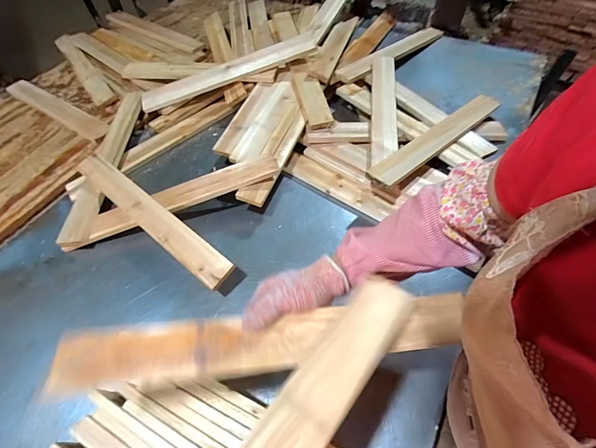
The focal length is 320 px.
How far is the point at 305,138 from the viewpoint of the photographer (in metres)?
0.775

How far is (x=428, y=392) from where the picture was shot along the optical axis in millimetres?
517

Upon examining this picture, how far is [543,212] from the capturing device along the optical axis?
0.234 m

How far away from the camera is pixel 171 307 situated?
608 millimetres

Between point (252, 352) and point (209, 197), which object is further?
point (209, 197)

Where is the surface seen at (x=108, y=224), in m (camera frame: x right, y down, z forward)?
(-0.397, 0.000, 0.675)

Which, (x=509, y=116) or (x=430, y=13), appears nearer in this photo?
(x=509, y=116)

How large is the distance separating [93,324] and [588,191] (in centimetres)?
71.5

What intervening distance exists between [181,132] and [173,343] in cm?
66.2

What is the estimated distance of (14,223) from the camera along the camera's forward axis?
2.312ft

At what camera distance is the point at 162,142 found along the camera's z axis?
0.861m

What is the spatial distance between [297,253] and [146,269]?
30.8 cm

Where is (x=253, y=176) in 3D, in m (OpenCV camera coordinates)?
(-0.093, -0.100, 0.674)

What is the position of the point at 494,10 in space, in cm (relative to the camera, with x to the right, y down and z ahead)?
(124.3, -134.3, 203.0)

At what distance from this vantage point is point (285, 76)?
848mm

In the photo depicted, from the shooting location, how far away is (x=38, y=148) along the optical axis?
835mm

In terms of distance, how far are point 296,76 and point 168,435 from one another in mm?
779

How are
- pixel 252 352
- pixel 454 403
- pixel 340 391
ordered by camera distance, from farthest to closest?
pixel 454 403, pixel 252 352, pixel 340 391

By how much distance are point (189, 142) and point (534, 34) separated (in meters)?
1.707

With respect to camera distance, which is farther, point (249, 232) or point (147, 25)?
point (147, 25)

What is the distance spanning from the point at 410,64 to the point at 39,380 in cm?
113.5

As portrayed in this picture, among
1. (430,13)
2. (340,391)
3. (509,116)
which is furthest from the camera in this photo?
(430,13)

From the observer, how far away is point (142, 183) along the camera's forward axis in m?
0.778
